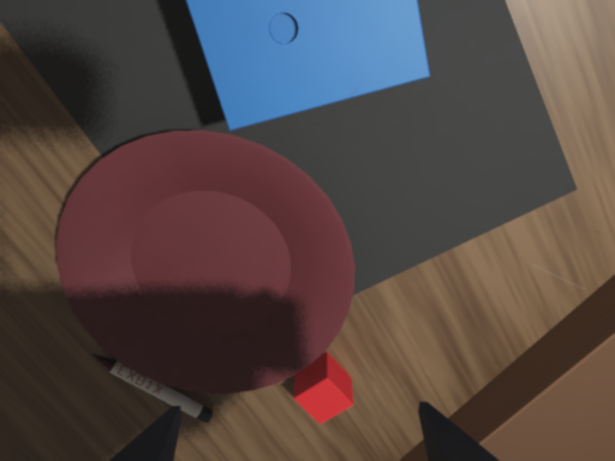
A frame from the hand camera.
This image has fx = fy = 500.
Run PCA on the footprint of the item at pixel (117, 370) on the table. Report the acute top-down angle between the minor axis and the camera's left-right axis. 58°.
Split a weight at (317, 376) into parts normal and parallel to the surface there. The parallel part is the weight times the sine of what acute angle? 89°.
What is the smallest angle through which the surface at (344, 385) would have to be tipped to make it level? 89°.
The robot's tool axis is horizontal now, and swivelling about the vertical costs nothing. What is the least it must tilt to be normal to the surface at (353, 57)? 90°.
